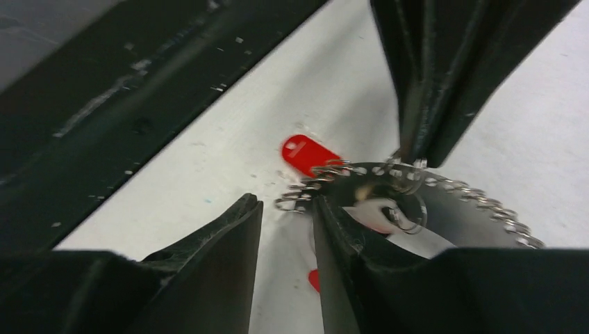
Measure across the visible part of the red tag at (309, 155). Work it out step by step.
True size ≈ 2.1 cm
Opposite edges: (300, 170), (317, 143)
Size in pixels = sqrt((317 - 300)^2 + (170 - 143)^2) = 32 px
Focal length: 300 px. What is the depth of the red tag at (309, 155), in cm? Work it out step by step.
Distance from the camera = focal length * true size / size in pixels = 300 * 2.1 / 32 = 19.7 cm
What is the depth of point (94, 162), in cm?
21.3
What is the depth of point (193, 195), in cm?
20.0
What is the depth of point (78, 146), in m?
0.217
